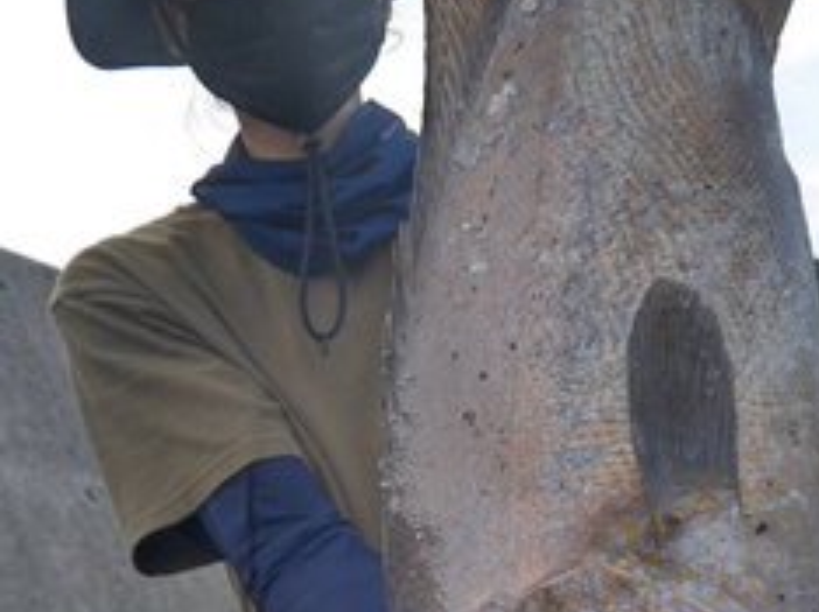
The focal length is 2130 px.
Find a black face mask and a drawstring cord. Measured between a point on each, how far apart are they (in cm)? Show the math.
Black face mask: pixel (285, 43), depth ≈ 167.1 cm
Drawstring cord: pixel (309, 246), depth ≈ 168.3 cm
Difference across the image ≈ 15.9 cm
Depth difference = 168.3 − 167.1 = 1.2 cm
Distance = √(difference across the image² + depth difference²) = √(15.9² + 1.2²) = 15.9 cm
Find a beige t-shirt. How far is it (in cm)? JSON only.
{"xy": [215, 414], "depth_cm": 160.6}
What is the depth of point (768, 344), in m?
1.397
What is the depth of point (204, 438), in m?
1.594
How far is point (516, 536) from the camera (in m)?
1.330
